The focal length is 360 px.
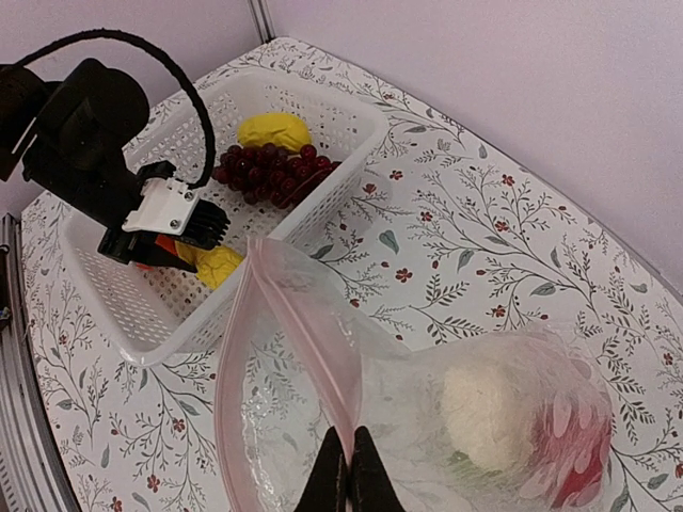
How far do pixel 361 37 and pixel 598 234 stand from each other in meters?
0.478

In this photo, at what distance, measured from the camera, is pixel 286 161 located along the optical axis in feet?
1.349

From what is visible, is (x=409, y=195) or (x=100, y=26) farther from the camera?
(x=100, y=26)

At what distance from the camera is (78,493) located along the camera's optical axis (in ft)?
0.924

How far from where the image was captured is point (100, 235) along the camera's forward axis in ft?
1.255

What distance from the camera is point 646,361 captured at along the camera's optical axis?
0.286 meters

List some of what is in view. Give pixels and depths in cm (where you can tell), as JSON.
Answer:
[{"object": "pepper", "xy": [571, 459], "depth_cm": 24.3}, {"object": "zipper", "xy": [229, 352]}, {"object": "lemon", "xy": [272, 130], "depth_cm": 42.8}, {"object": "cauliflower", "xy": [486, 411]}]

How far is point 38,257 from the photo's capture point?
476 mm

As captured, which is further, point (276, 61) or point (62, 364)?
point (276, 61)

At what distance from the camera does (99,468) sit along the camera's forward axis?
0.980 ft

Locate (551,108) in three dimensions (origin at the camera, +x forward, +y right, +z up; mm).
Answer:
(364, 250, 175)

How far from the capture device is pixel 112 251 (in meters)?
0.284

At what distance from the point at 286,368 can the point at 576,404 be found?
0.283 m

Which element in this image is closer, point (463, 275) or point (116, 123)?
point (116, 123)

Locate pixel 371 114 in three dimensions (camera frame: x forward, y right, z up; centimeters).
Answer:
(36.3, 3.0, 14.6)

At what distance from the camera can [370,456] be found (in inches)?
2.95

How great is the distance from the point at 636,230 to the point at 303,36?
27.38 inches

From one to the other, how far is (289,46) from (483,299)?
25.19 inches
